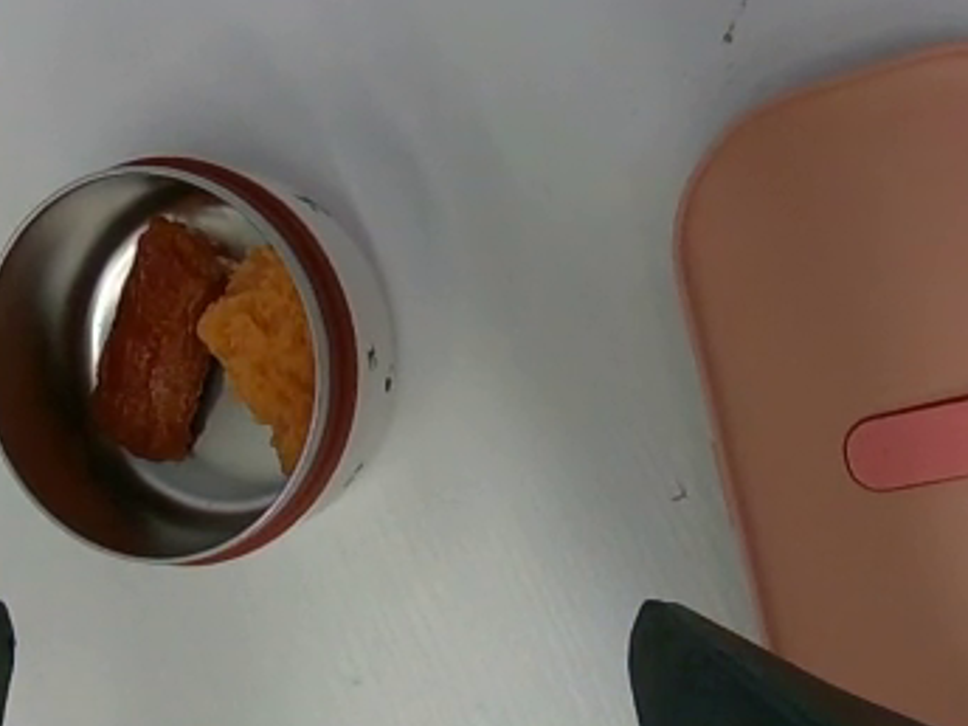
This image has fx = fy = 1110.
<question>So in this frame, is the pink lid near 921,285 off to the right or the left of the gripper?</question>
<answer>Right.</answer>
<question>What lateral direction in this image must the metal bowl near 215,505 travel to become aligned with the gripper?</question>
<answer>Right.</answer>
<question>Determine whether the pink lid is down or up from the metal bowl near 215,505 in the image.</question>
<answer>Up.</answer>
